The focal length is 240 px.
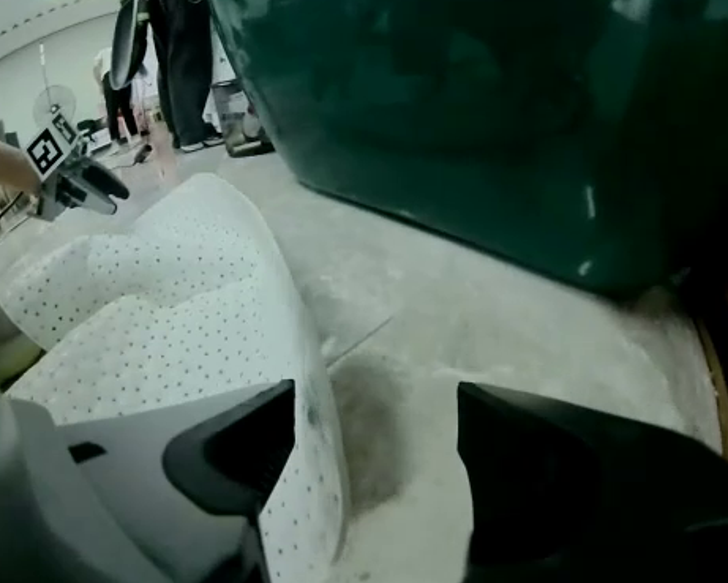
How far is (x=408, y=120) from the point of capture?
247 mm

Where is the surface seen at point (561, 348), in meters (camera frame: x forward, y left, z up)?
(0.205, -0.204, -0.063)

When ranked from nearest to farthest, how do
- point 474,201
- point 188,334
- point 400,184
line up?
point 188,334 → point 474,201 → point 400,184

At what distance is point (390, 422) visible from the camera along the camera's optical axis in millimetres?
170

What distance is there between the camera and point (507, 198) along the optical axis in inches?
9.62

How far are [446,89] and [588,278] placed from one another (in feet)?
0.960

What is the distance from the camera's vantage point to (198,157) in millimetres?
818

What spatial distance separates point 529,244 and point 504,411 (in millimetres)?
282

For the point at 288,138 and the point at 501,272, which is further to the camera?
the point at 288,138

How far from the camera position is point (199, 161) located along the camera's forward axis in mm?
744

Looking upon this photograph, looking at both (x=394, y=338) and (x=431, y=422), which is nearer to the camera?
(x=431, y=422)

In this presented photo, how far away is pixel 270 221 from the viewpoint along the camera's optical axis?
38.4 centimetres

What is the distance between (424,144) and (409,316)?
209 mm

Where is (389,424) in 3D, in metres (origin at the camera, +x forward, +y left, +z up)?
(0.169, -0.018, -0.100)

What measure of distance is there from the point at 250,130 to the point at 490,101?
850 mm

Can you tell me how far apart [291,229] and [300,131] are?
0.187m

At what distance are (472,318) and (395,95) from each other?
0.273m

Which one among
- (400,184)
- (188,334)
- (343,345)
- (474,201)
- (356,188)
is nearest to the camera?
(188,334)

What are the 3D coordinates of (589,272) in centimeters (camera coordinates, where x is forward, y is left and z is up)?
(23.6, -28.8, 1.8)

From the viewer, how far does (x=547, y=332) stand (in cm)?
22.1

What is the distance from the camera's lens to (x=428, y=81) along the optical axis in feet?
0.649

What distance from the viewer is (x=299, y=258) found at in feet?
1.024

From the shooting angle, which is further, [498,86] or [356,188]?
[356,188]
